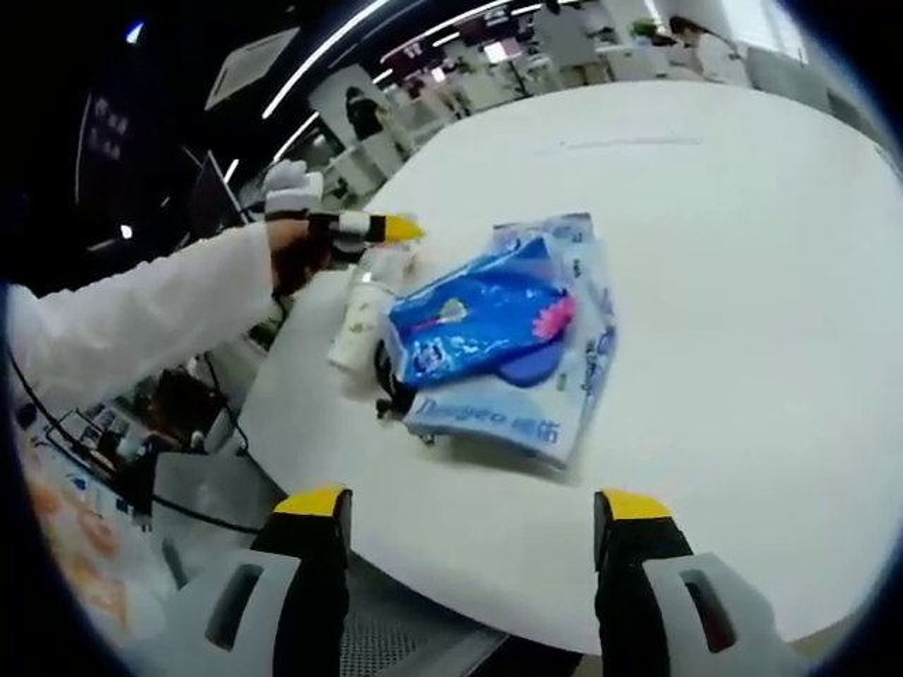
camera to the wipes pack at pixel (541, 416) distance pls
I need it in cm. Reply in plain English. Relative to the camera, the wipes pack at pixel (541, 416) sits at a depth of 16.9 cm.
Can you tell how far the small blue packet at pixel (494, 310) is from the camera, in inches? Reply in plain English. The depth of the small blue packet at pixel (494, 310) is 8.4 in.
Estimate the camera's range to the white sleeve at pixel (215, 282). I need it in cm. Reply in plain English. The depth of the white sleeve at pixel (215, 282) is 19.3 cm.
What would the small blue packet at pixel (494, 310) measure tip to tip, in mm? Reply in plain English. From one end to the other, the small blue packet at pixel (494, 310) is roughly 132 mm.
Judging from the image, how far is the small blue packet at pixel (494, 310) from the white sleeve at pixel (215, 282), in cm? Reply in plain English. distance from the small blue packet at pixel (494, 310) to the white sleeve at pixel (215, 282) is roughly 24.9 cm
